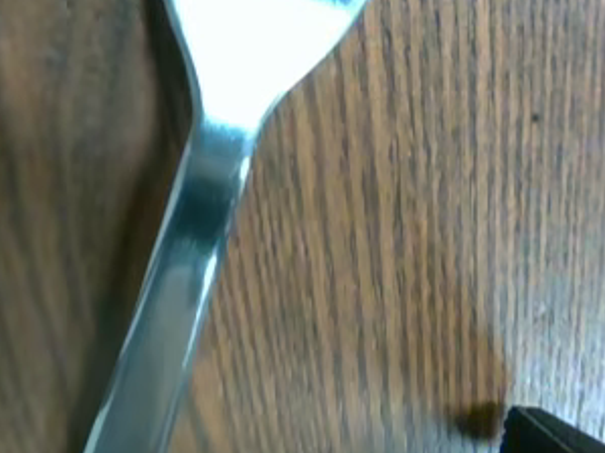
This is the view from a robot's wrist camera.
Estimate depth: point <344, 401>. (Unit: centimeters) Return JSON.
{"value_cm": 10.0}
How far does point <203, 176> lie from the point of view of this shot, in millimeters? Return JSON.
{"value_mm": 79}
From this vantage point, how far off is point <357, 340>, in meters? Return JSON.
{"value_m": 0.096}
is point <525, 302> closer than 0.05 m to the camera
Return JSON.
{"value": false}
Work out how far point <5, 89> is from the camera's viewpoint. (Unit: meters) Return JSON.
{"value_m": 0.073}
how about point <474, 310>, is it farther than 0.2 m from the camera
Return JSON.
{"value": false}
